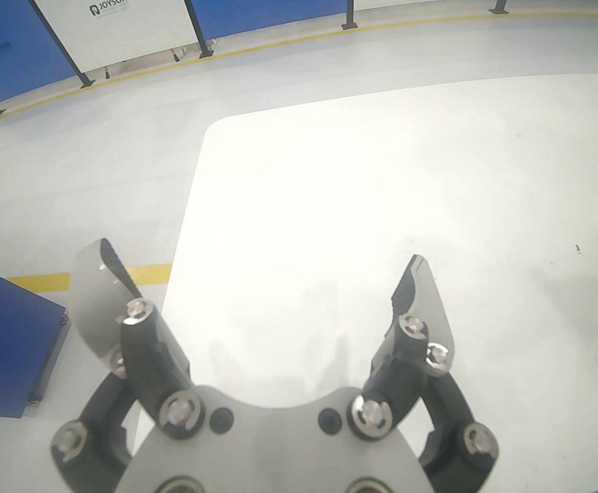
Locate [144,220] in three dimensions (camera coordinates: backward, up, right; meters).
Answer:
(-1.423, 0.154, -0.909)

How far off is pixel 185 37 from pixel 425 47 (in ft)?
7.97

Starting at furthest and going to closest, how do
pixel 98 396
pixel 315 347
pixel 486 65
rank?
pixel 486 65, pixel 315 347, pixel 98 396

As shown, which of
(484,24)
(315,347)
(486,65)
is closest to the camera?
(315,347)

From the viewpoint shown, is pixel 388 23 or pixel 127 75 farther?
pixel 127 75

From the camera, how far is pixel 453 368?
23.6cm

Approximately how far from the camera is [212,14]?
2.39m

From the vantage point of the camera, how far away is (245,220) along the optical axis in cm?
35.8

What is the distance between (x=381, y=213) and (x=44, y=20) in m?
4.14

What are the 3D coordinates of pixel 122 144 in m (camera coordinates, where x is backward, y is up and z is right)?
(-1.908, 0.828, -1.423)

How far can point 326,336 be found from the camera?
0.26 m

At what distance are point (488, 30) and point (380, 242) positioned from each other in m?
3.08

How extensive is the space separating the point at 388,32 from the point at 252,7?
1.35 metres

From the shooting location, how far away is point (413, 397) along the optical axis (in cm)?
6.8

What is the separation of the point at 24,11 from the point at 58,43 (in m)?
0.42

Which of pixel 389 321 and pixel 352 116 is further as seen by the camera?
pixel 352 116

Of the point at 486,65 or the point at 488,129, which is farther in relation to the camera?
the point at 486,65

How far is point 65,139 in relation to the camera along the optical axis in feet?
6.87

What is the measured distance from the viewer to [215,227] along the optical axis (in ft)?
1.17

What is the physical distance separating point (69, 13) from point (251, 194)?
12.329 ft

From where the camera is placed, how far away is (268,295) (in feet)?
0.96

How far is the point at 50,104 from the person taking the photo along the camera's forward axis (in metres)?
2.67

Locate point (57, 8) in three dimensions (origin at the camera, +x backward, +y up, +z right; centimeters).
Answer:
(-212.6, 246.5, -247.4)
